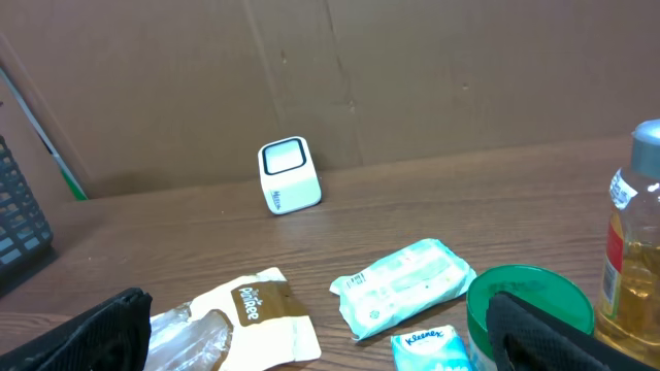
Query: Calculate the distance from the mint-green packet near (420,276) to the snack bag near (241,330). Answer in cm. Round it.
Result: About 17 centimeters
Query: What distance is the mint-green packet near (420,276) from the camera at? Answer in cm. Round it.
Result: About 32 centimeters
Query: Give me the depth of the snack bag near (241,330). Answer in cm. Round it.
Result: About 30 centimeters
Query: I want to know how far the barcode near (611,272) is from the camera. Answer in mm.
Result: About 221 millimeters
